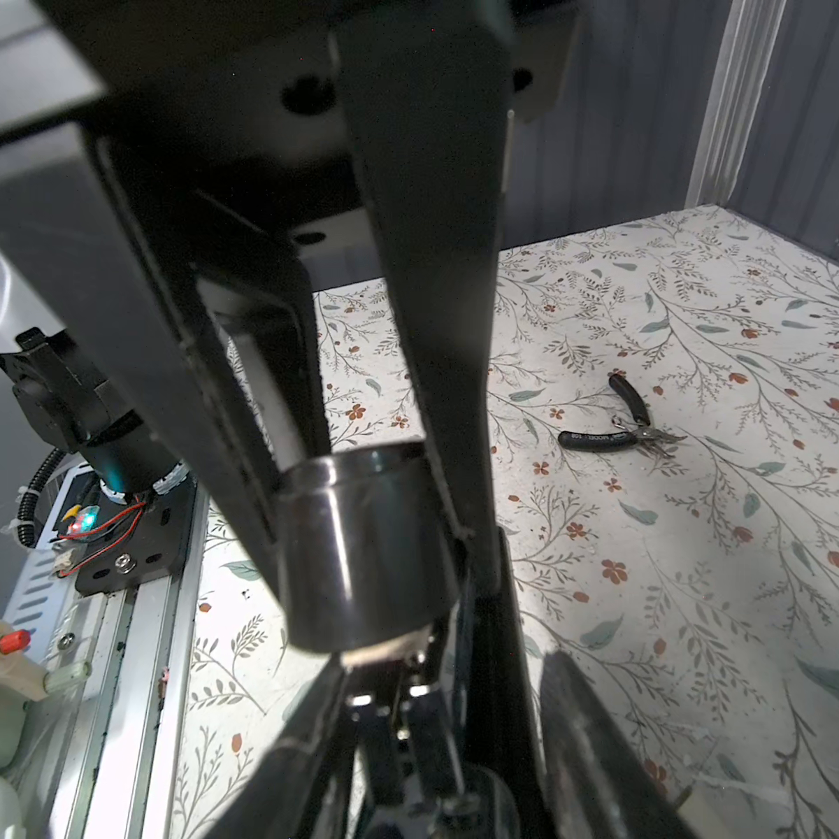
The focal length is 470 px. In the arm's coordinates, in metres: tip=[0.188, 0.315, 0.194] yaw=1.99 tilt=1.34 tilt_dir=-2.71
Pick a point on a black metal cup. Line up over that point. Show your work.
Black metal cup: pixel (366, 574)
Spot straight below the gripper: (446, 676)
Gap right in the image ~ -0.008 m
Gap up in the image ~ -0.005 m (measured parallel to the ground, though from here the point appears above the landing spot)
Image right, in the arm's axes = (cos(yaw), sin(yaw)) = (cos(1.99), sin(1.99)) = (-0.407, 0.913)
Image up, in the arm's axes = (-sin(yaw), cos(yaw)) = (-0.913, -0.407)
Move = gap right * image right + gap up * image up = -0.008 * (-0.407, 0.913) + (-0.005) * (-0.913, -0.407) = (0.008, -0.005) m
Goal = tip + move = (0.188, 0.315) + (0.008, -0.005) = (0.196, 0.310) m
Distance to move = sqrt(0.008**2 + (-0.005)**2) = 0.009 m
Lined up already (within 0.02 m)? 0.009 < 0.02, so yes
